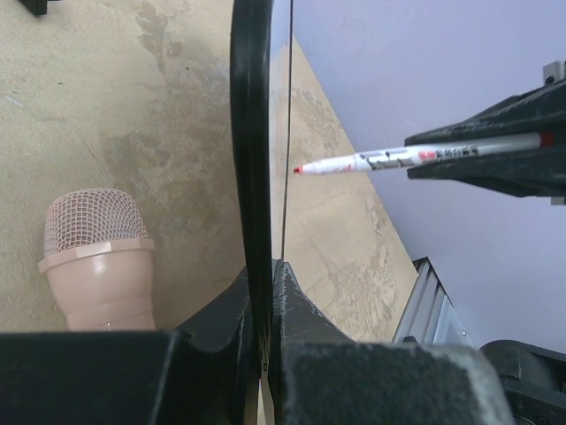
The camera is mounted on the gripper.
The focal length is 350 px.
farther of point (36, 248) and point (184, 71) = Point (184, 71)
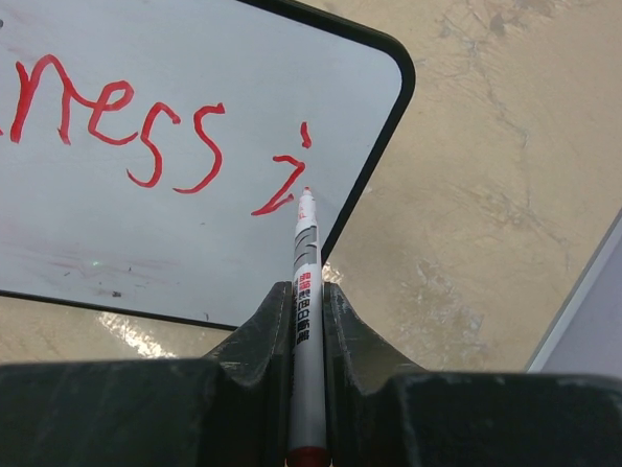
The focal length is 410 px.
farther of point (608, 232) and point (320, 357) = Point (608, 232)
